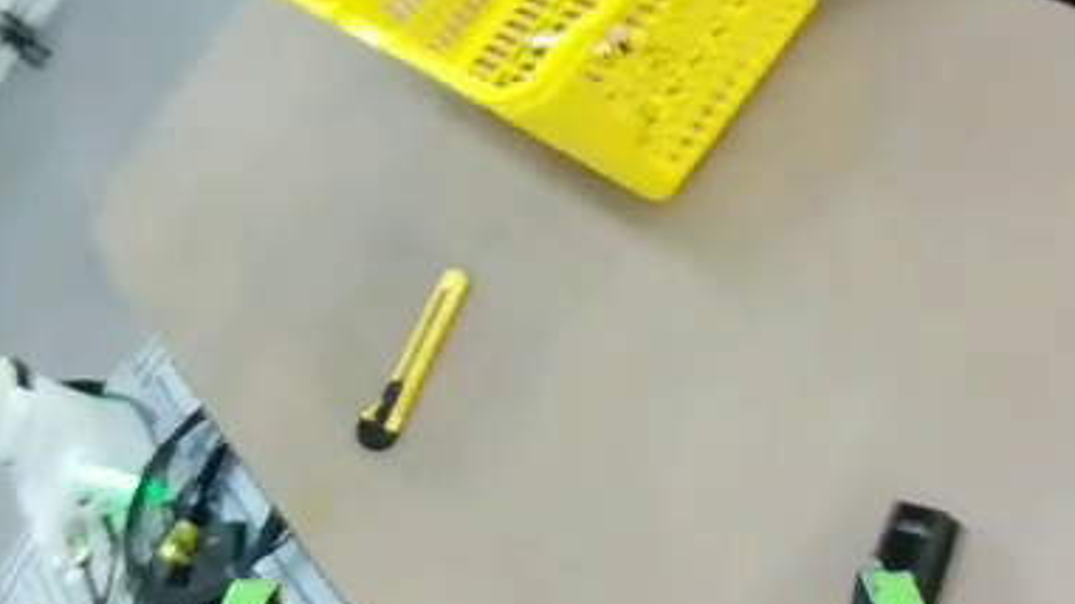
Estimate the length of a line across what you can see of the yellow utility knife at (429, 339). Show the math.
Real size ≈ 14.5 cm
Edge pixels: (367, 448), (467, 274)
Size in the image = sqrt((467 - 367)^2 + (448 - 274)^2) = 201 px
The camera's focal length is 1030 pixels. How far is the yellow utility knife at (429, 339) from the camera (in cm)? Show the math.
Distance from the camera = focal length * real size / size in the image = 1030 * 14.5 / 201 = 74.3 cm
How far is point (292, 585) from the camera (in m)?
0.919
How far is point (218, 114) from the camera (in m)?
1.051
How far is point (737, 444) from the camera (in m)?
0.585
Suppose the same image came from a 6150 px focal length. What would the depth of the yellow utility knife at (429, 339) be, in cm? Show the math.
Distance from the camera = focal length * real size / size in the image = 6150 * 14.5 / 201 = 443.7 cm
